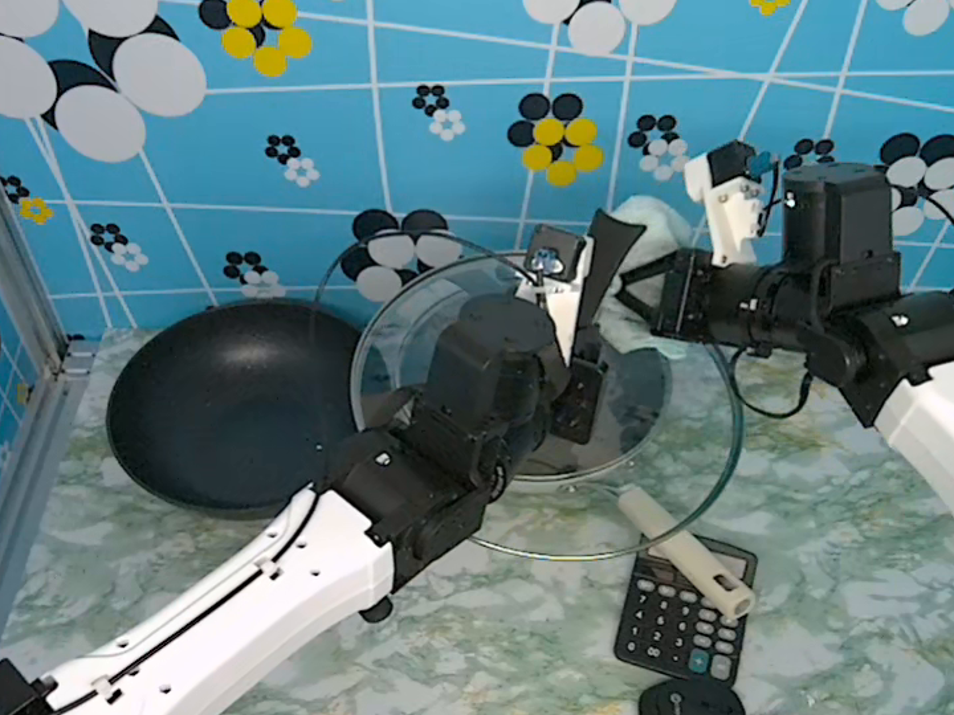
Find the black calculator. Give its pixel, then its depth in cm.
(673, 601), 97.5 cm
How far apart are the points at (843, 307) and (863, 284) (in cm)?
1.9
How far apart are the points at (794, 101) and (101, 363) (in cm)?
86.1
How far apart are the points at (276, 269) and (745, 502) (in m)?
0.62
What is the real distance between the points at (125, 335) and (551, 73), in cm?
62.5
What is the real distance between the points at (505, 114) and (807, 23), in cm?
30.8
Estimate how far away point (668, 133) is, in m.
1.05
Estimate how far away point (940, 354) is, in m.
0.57
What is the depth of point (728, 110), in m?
1.02
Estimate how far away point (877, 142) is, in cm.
104.7
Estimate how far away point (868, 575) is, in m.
1.02
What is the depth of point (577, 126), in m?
1.04
